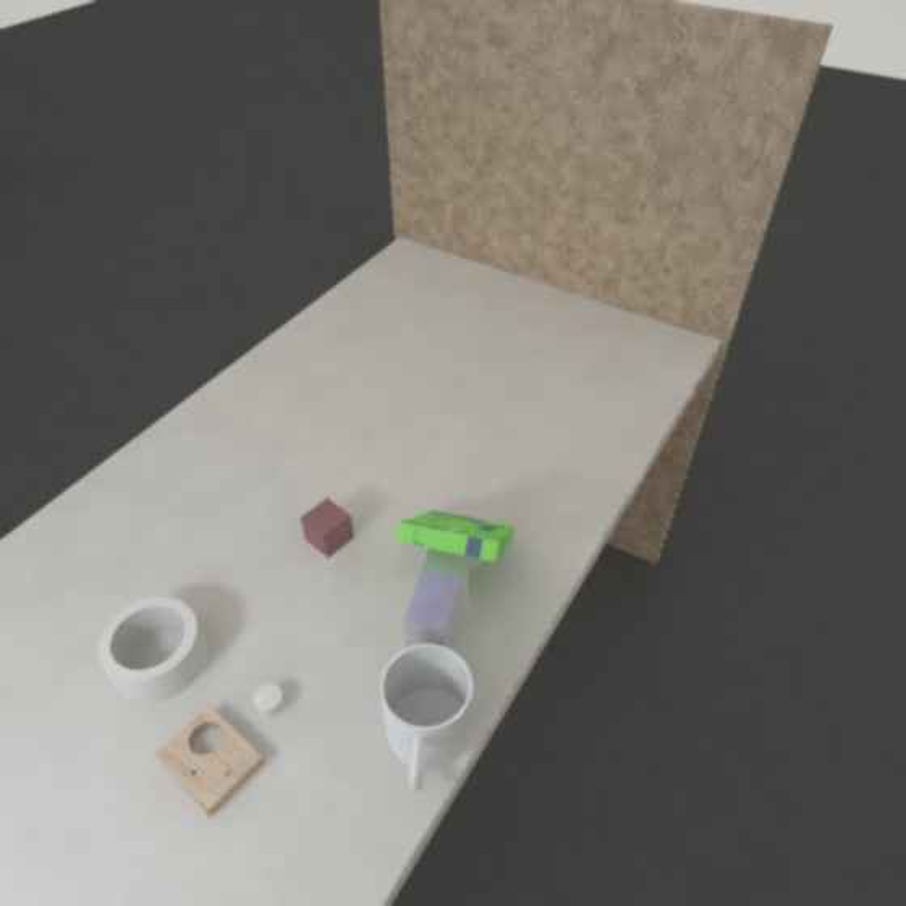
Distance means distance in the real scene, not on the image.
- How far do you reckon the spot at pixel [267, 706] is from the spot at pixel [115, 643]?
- 182 millimeters
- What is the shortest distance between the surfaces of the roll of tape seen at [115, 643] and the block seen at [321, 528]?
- 164 millimeters
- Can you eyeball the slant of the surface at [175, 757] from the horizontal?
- 0 deg
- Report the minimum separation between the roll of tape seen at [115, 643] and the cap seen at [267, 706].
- 76 millimeters
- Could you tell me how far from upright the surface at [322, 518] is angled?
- 90 deg
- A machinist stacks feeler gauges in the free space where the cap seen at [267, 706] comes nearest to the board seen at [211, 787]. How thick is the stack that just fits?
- 29 millimeters
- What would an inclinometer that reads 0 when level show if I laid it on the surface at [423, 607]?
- 0 deg
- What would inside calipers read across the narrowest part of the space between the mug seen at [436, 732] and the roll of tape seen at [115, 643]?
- 213 millimeters
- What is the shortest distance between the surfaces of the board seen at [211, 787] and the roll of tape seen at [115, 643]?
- 43 millimeters
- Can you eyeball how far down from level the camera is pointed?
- 45 deg
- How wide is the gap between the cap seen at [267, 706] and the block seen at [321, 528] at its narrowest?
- 178 millimeters
